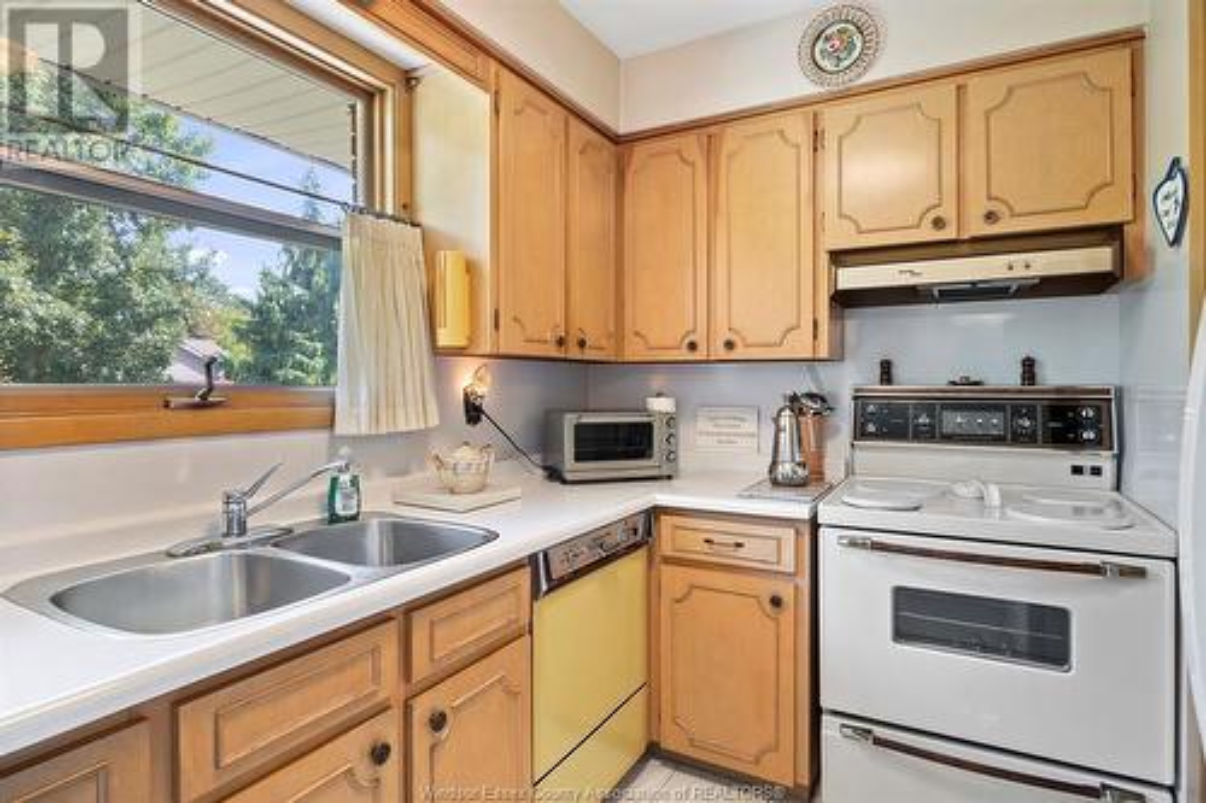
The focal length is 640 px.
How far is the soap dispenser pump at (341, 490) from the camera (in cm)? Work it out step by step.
Edges: (344, 448), (343, 522)
Real span ≈ 18.9 cm
Apparent span = √((344 − 343)² + (522 − 448)²) = 74 px
Depth = focal length × real span ÷ apparent span = 640 × 18.9 ÷ 74 = 163.5 cm
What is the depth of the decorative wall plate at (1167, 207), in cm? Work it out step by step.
Edges: (1172, 157), (1172, 248)
Real span ≈ 21.0 cm
Apparent span = 248 − 157 = 91 px
Depth = focal length × real span ÷ apparent span = 640 × 21.0 ÷ 91 = 147.7 cm
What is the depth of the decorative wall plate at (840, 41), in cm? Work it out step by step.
Edges: (840, 3), (840, 88)
Real span ≈ 28.3 cm
Apparent span = 88 − 3 = 85 px
Depth = focal length × real span ÷ apparent span = 640 × 28.3 ÷ 85 = 213.1 cm
